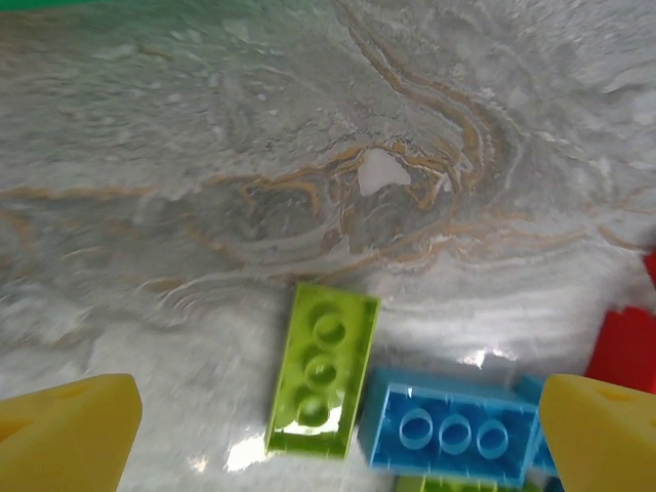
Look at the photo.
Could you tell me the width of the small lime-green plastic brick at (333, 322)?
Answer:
Approx. 31mm.
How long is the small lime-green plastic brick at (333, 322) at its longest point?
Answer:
Approx. 64mm.
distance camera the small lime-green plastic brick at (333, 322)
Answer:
Approx. 152mm.
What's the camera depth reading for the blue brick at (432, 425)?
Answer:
Approx. 148mm.
